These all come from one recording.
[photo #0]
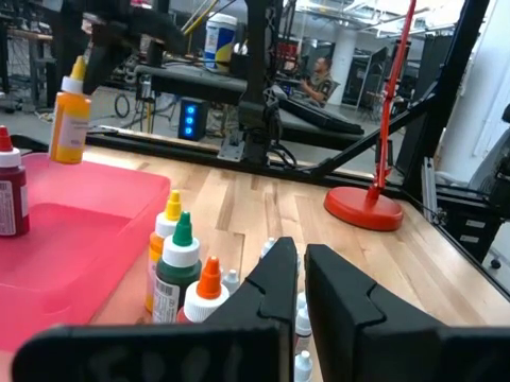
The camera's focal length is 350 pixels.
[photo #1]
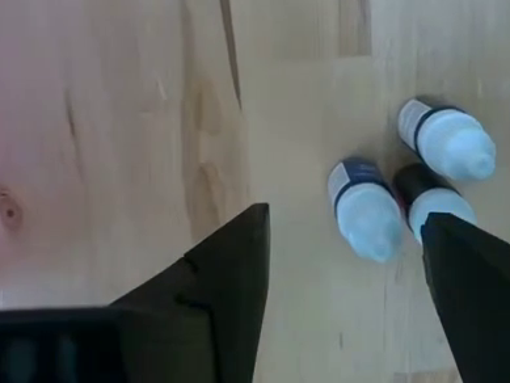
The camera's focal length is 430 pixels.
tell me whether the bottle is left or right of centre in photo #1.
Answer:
Right
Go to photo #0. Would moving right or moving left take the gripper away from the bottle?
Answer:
Right
